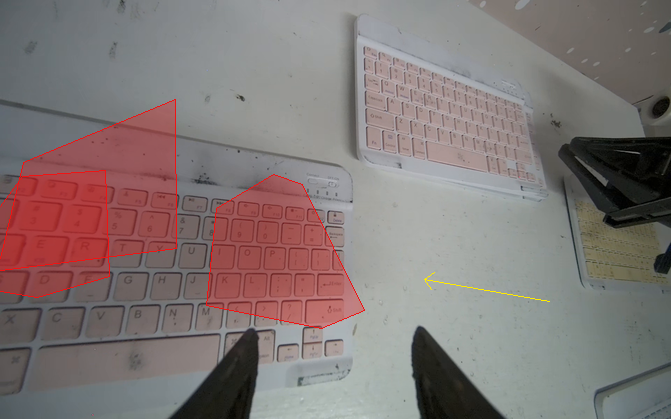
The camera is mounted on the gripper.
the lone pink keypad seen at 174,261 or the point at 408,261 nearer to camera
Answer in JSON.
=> {"value": "lone pink keypad seen at 174,261"}
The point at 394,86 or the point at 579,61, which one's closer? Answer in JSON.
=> {"value": "point at 394,86"}
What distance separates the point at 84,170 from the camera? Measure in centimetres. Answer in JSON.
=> {"value_cm": 13.3}
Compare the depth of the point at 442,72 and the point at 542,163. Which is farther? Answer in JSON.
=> {"value": "point at 542,163"}
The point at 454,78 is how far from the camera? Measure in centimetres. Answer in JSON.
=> {"value_cm": 26.7}
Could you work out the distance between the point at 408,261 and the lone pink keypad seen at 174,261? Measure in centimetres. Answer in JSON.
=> {"value_cm": 17.3}
